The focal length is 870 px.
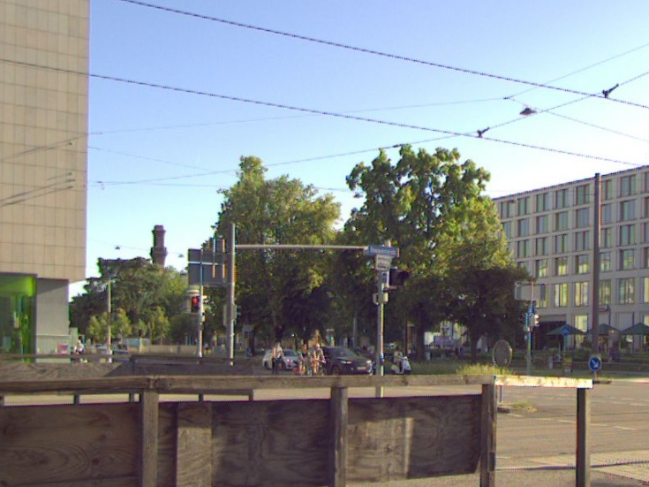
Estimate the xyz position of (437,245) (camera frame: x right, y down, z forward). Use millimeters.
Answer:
(7867, 158, 60186)

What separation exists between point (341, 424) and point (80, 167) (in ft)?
117

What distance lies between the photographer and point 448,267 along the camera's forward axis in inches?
2292

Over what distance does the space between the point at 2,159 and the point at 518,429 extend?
30486 mm

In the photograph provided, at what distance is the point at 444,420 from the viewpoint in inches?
268

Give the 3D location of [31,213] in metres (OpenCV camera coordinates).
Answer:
(-12.75, -1.19, 38.77)

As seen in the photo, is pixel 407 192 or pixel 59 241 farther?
pixel 407 192

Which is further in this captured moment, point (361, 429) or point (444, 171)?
point (444, 171)

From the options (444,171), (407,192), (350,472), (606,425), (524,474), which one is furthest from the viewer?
(444,171)

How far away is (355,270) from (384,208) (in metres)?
7.11

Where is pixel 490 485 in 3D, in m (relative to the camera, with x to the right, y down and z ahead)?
(1.55, 2.16, 7.87)

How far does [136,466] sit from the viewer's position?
18.0ft

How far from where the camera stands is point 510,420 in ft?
51.0

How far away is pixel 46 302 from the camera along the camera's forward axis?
128 ft

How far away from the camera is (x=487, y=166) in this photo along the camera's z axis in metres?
67.5

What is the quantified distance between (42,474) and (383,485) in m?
3.50

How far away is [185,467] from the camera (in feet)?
18.9

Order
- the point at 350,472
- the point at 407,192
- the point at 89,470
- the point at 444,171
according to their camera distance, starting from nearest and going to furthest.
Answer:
1. the point at 89,470
2. the point at 350,472
3. the point at 407,192
4. the point at 444,171

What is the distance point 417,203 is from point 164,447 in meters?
62.7

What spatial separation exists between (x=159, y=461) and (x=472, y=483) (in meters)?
2.84

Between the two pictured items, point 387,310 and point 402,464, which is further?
point 387,310

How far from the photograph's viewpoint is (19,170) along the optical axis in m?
38.7

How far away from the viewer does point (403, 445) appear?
661 centimetres
